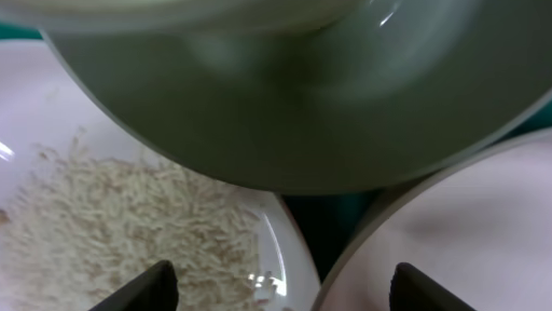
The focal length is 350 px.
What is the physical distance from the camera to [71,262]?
5.28 inches

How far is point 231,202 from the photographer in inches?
4.63

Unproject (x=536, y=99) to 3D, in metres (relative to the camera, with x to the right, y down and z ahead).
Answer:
(0.044, -0.009, 0.058)

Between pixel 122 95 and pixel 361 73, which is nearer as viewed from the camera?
pixel 122 95

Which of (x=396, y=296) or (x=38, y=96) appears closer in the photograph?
(x=396, y=296)

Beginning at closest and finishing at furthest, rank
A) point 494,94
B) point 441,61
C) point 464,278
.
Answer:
point 494,94 → point 441,61 → point 464,278

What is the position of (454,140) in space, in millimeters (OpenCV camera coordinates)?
(33, -3, 65)

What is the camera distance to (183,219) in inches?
4.75

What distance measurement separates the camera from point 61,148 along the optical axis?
0.13 metres

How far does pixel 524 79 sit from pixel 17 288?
0.18 meters

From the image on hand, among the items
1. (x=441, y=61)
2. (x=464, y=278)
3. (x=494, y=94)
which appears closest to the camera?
(x=494, y=94)

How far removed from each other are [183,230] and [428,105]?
8.7 cm

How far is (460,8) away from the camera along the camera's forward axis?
92 mm

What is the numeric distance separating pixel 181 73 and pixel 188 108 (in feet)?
0.05

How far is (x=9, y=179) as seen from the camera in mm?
133

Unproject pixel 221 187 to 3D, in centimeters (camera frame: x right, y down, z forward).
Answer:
(-1.8, 1.1, 11.7)

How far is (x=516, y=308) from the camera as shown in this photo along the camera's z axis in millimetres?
112

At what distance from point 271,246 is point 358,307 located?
3.5 cm

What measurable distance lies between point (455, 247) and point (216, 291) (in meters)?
0.08

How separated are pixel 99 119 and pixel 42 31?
0.05m

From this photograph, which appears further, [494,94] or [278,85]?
[278,85]

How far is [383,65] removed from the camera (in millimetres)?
103

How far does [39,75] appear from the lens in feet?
0.36
